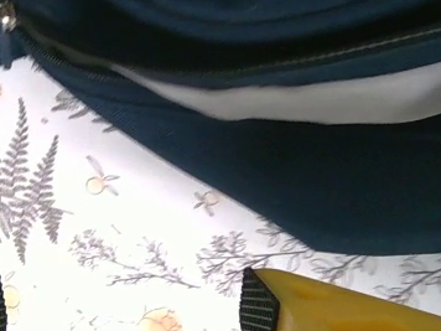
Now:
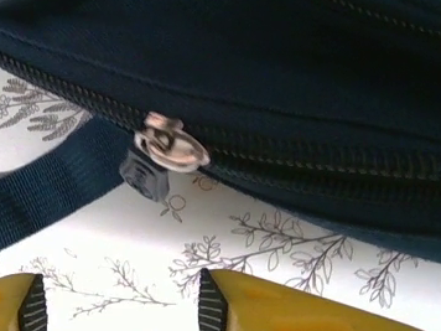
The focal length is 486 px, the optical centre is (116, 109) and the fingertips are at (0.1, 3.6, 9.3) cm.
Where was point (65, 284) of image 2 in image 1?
[108, 255]
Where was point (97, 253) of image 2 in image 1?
[137, 232]
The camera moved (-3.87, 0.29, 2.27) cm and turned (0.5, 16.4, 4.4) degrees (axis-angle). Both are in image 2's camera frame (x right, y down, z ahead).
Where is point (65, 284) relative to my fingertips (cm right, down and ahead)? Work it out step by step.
Same point in image 1: (108, 255)
Lens distortion: small
Corrected for the turn = (108, 255) rotated by (-0.5, -16.4, -4.4) degrees = (-24, 272)
Shift in x = -24 - 65 = -89 px
Pixels from centre = -24 - 116 = -140 px
Depth = (focal length * move right - pixels from centre * move ahead) / shift = (486 * (-3.87) - (-140) * 2.27) / (-89) = (-1880.82 - (-317.8)) / (-89) = -1563.02 / (-89) = 17.6 cm
Right of the camera = (x - centre x) * depth / focal length = (65 - 116) * 17.6 / 486 = -1.8 cm
Down from the camera = (y - centre y) * depth / focal length = (284 - 109) * 17.6 / 486 = 6.3 cm
From the fingertips = (right, down, depth) - fingertips = (-1.8, 6.3, 17.6) - (0.1, 3.6, 9.3) = (-1.9, 2.7, 8.3) cm
Between the fingers? no
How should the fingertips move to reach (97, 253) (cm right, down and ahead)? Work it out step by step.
Same point in image 1: (137, 232)
Lens distortion: small
Corrected for the turn = (137, 232) rotated by (-0.5, -16.4, -4.4) degrees = (6, 243)
Shift in x = 6 - 97 = -91 px
Pixels from centre = 6 - 116 = -110 px
Depth = (focal length * move right - pixels from centre * move ahead) / shift = (486 * (-3.87) - (-110) * 2.27) / (-91) = (-1880.82 - (-249.7)) / (-91) = -1631.12 / (-91) = 17.9 cm
Right of the camera = (x - centre x) * depth / focal length = (97 - 116) * 17.9 / 486 = -0.7 cm
Down from the camera = (y - centre y) * depth / focal length = (253 - 109) * 17.9 / 486 = 5.3 cm
From the fingertips = (right, down, depth) - fingertips = (-0.7, 5.3, 17.9) - (0.1, 3.6, 9.3) = (-0.8, 1.7, 8.6) cm
Between the fingers? no
